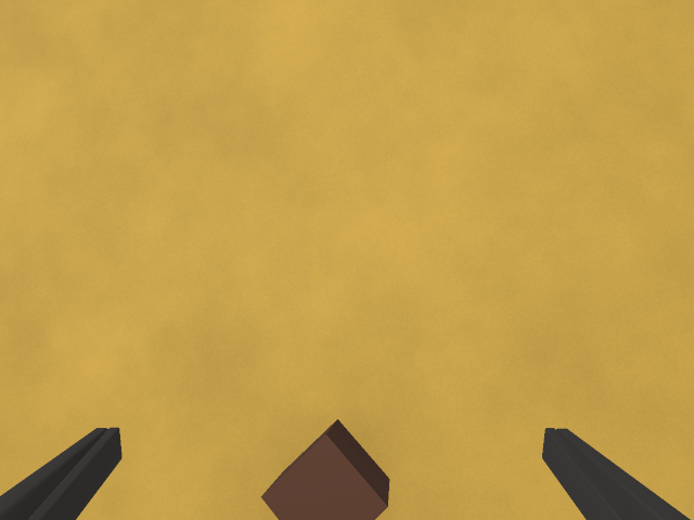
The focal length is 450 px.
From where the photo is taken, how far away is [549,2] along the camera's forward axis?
179 millimetres

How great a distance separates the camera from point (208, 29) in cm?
19.4

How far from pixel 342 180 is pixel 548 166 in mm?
77

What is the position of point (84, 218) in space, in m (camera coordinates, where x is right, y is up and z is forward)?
(-0.108, 0.017, 0.185)

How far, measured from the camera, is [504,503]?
0.490 feet

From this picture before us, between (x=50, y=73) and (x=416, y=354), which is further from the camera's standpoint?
(x=50, y=73)

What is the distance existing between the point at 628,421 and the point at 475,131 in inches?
4.51

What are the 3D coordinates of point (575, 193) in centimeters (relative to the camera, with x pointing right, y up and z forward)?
(8.3, 2.4, 16.4)

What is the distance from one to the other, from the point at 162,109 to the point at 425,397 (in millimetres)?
157

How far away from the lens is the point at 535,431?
0.15 metres

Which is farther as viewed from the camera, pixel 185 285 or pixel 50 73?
pixel 50 73

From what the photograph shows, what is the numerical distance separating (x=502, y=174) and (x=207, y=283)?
0.12 metres

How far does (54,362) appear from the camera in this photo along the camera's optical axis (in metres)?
0.18

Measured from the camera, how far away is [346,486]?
0.13m

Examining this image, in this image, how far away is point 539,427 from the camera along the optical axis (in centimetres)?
15.2

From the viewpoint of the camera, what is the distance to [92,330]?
0.18 metres

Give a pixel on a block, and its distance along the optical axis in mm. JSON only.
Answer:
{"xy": [330, 482], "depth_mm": 131}
